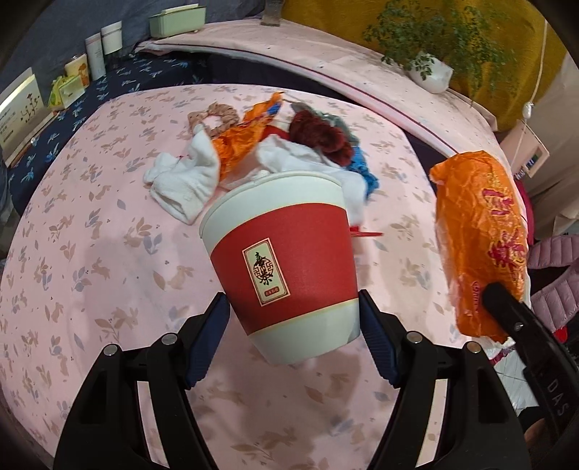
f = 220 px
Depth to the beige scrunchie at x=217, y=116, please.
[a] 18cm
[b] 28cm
b
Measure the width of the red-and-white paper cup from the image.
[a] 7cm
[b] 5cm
a
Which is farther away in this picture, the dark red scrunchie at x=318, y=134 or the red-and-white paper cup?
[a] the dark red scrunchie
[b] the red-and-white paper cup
a
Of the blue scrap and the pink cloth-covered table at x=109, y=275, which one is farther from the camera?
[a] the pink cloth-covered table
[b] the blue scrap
b
